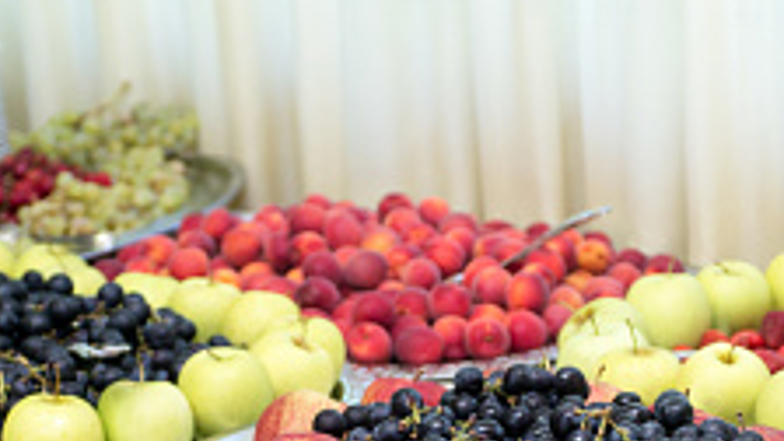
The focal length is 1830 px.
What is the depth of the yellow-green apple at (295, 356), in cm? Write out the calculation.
Edges: (261, 364), (341, 365)
True size ≈ 6.7 cm
Size in pixels = √((341 − 261)² + (365 − 364)²) = 80 px
Depth = focal length × true size ÷ size in pixels = 1830 × 6.7 ÷ 80 = 153.3 cm
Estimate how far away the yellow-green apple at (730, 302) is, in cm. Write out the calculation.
Edges: (725, 260), (747, 328)
True size ≈ 6.5 cm
Size in pixels = √((747 − 725)² + (328 − 260)²) = 71 px
Depth = focal length × true size ÷ size in pixels = 1830 × 6.5 ÷ 71 = 167.5 cm
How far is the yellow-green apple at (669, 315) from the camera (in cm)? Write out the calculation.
Edges: (628, 302), (709, 302)
True size ≈ 7.2 cm
Size in pixels = 709 − 628 = 81 px
Depth = focal length × true size ÷ size in pixels = 1830 × 7.2 ÷ 81 = 162.7 cm
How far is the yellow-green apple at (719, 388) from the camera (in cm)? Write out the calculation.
Edges: (682, 363), (761, 392)
True size ≈ 6.4 cm
Size in pixels = √((761 − 682)² + (392 − 363)²) = 84 px
Depth = focal length × true size ÷ size in pixels = 1830 × 6.4 ÷ 84 = 139.4 cm
